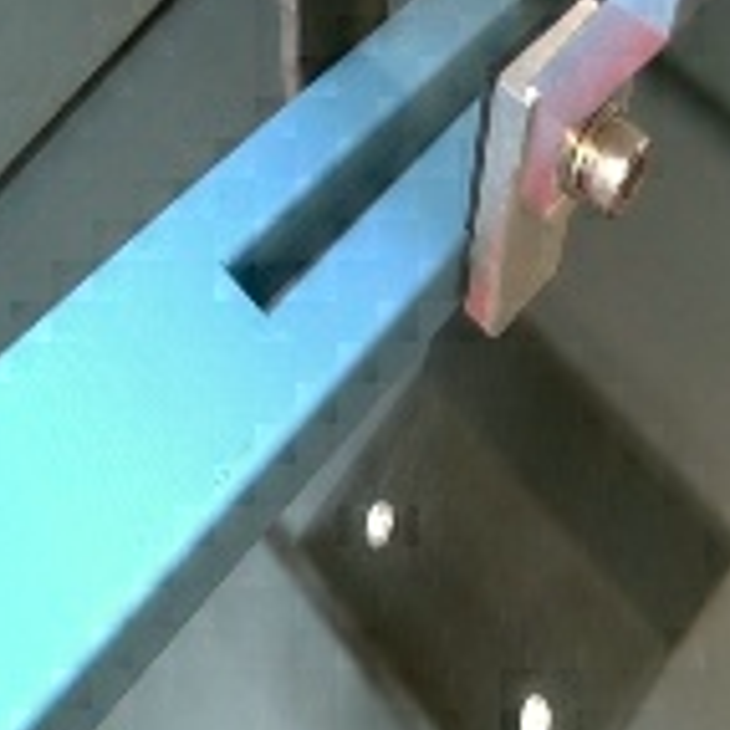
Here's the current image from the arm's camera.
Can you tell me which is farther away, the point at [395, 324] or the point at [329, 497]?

point at [329, 497]

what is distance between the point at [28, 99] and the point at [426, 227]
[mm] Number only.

313

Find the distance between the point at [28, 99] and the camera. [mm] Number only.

386

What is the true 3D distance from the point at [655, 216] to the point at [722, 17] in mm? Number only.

67

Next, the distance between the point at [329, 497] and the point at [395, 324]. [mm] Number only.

187

